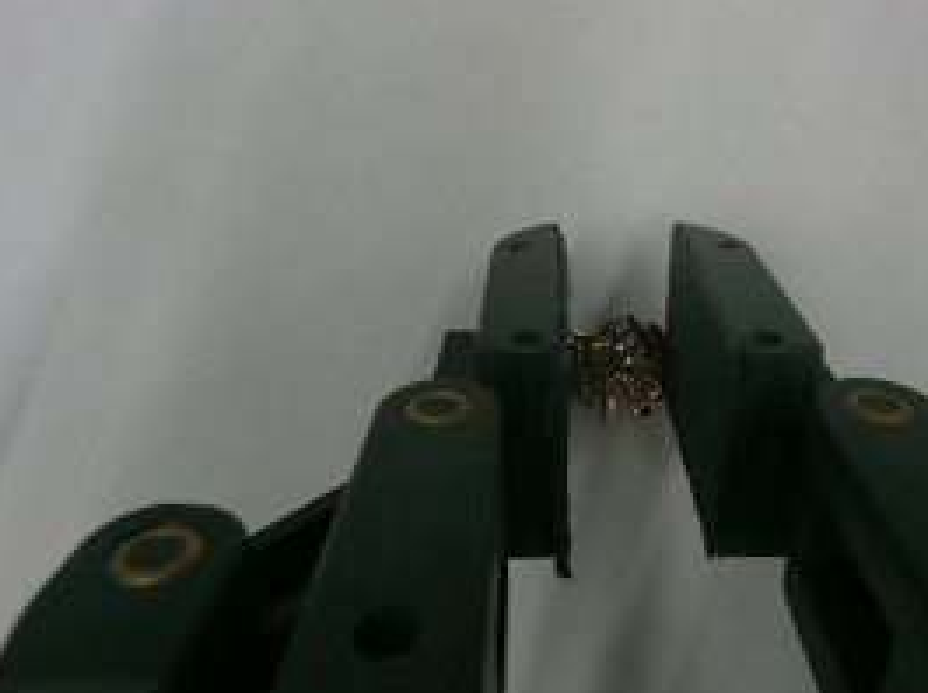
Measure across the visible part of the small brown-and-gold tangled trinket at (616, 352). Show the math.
Actual size ≈ 1.1 cm
Endpoints: (614, 321), (621, 401)
Size in pixels = √((621 − 614)² + (401 − 321)²) = 80 px
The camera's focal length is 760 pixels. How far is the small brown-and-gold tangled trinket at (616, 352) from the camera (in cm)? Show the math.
Depth = focal length × actual size / size in pixels = 760 × 1.1 / 80 = 10.5 cm
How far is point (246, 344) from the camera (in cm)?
11.0
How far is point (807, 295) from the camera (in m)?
0.111
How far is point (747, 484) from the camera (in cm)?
7.4
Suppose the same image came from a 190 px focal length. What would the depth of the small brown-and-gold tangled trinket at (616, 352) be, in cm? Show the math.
Depth = focal length × actual size / size in pixels = 190 × 1.1 / 80 = 2.6 cm
